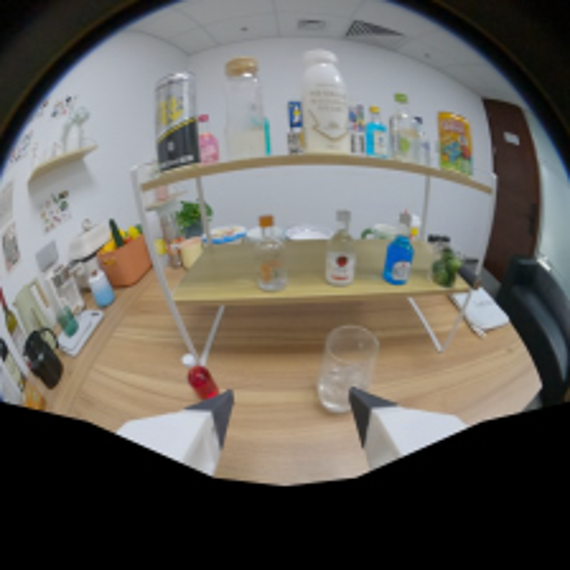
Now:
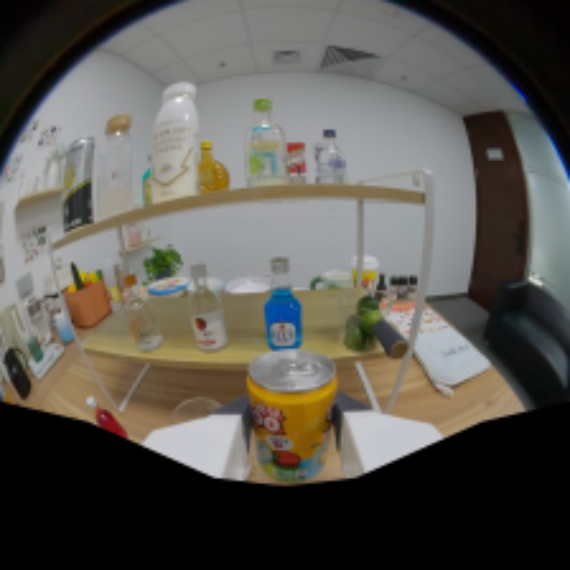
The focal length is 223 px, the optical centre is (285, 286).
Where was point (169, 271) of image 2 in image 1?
[200, 222]
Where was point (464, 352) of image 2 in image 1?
[490, 306]
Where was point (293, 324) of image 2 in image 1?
[409, 263]
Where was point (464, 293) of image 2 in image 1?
[478, 260]
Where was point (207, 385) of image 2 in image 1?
[291, 325]
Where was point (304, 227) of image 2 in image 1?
[330, 181]
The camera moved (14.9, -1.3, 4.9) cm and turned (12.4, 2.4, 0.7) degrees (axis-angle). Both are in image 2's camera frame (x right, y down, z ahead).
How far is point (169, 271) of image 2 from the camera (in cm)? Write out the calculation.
In image 1: (200, 222)
Lens distortion: too large to triangulate
Depth by eye ≈ 135.6 cm
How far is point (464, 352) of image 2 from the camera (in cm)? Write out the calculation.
In image 1: (490, 306)
Lens distortion: too large to triangulate
Depth by eye ≈ 36.7 cm
